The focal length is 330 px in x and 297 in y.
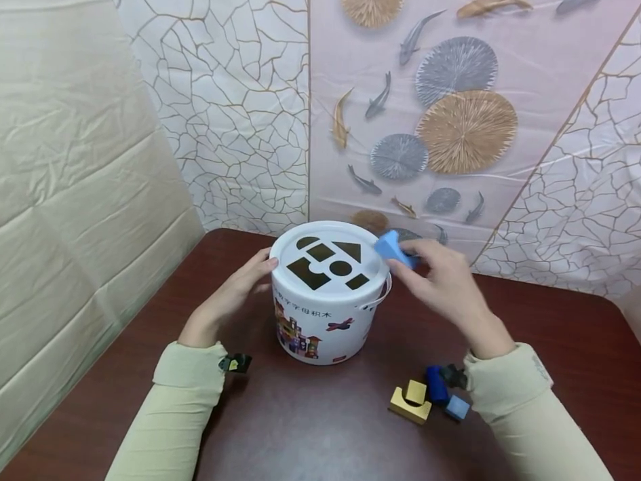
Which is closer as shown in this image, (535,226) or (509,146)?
(509,146)

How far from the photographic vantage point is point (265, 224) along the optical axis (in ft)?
2.65

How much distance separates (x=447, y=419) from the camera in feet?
1.67

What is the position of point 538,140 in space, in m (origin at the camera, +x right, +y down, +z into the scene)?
(0.339, -0.174, 0.477)

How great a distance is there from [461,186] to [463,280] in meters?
0.27

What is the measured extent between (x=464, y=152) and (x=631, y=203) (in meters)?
0.31

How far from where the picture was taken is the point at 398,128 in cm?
52.1

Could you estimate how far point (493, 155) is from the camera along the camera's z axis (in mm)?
511

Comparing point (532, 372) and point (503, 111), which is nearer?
point (532, 372)

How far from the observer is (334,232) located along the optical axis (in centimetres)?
54.4

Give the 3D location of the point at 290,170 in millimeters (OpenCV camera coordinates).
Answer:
(-58, -153, 659)

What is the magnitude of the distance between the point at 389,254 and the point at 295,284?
139mm

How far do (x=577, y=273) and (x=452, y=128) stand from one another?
0.48 m

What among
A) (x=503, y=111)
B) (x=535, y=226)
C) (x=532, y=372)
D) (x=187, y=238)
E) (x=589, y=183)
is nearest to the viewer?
(x=532, y=372)

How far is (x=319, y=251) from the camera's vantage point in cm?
51.4

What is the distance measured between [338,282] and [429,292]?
5.38 inches

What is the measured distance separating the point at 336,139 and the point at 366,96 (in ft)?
0.32

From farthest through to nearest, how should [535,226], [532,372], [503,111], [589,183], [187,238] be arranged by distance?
[187,238], [535,226], [589,183], [503,111], [532,372]

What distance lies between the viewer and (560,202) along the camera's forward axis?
1.776ft

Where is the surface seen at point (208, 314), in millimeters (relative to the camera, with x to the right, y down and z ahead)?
(-149, 110, 458)

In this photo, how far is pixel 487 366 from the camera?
340 millimetres

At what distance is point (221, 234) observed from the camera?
856 mm

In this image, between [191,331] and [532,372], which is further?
[191,331]
